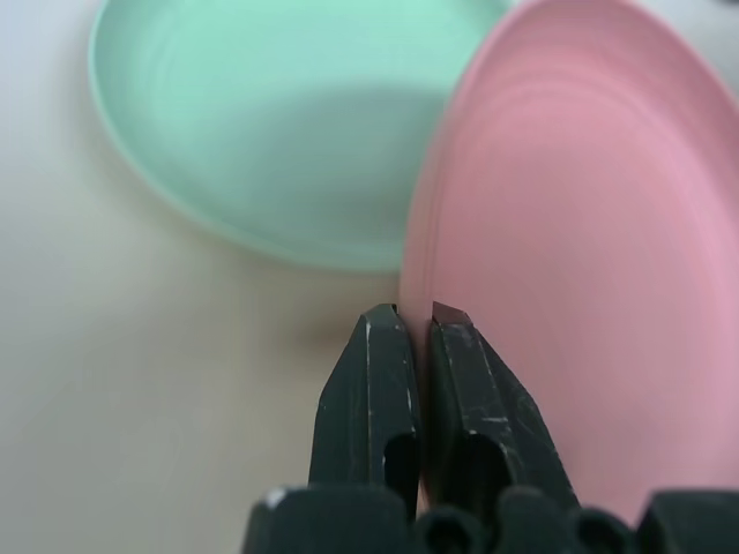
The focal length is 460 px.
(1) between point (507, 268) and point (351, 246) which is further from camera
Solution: point (351, 246)
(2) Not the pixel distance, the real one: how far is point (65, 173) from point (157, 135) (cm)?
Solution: 3.3
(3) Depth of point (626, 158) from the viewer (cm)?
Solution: 16.7
